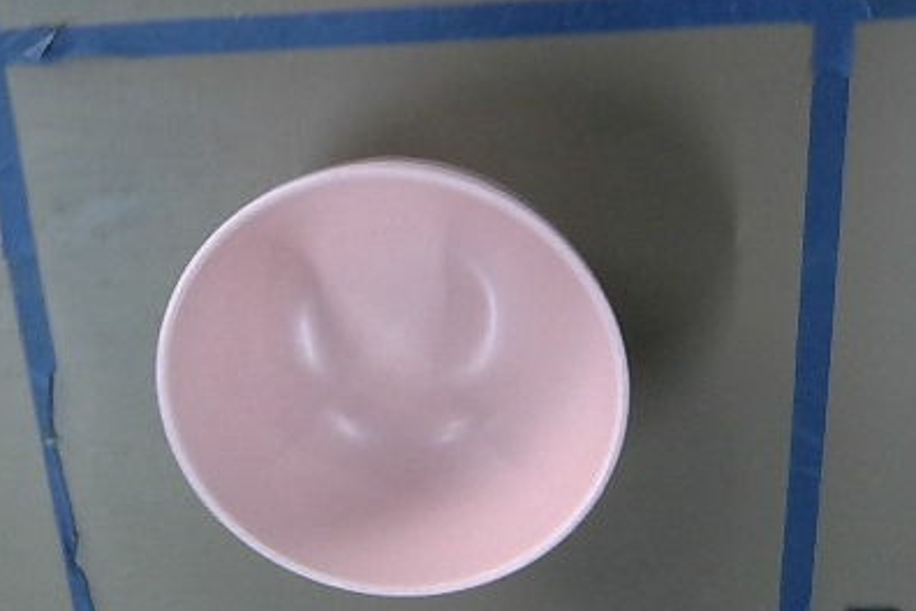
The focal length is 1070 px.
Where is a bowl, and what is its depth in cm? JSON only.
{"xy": [389, 373], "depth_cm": 32.4}
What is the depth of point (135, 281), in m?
0.326
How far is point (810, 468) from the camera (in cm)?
32.7
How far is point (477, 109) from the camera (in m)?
0.298
